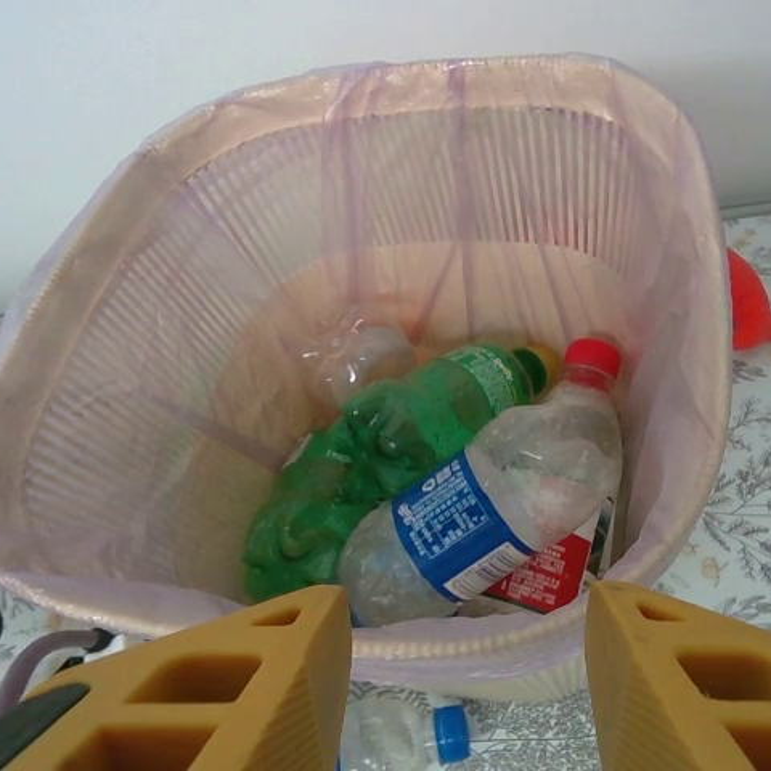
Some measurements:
The gripper's remaining advance to be level with the green bottle near x=395, y=429 is 20.8 cm.
The lateral correction needed for the green bottle near x=395, y=429 is to the left.
